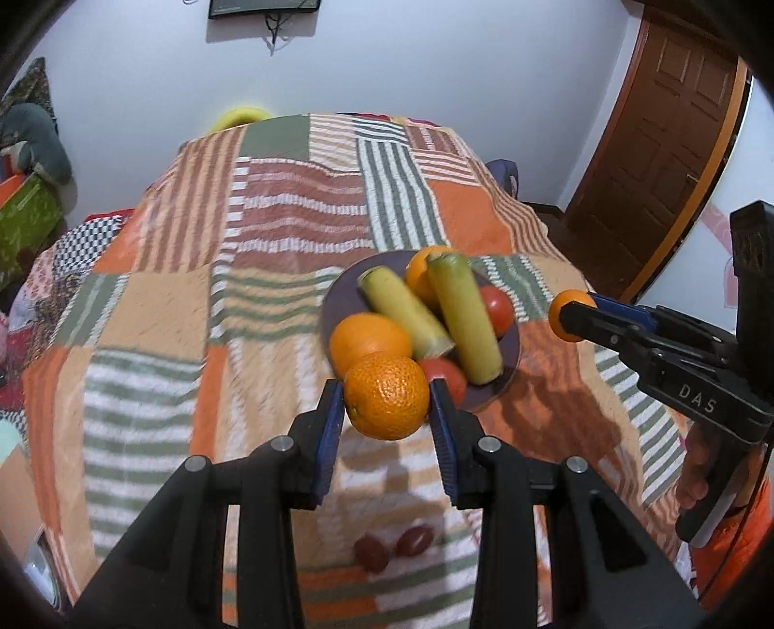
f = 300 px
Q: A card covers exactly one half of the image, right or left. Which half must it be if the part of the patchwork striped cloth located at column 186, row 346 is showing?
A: right
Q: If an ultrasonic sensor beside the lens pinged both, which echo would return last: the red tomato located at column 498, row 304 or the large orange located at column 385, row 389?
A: the red tomato
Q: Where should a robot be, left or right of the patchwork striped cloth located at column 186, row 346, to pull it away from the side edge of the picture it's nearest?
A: right
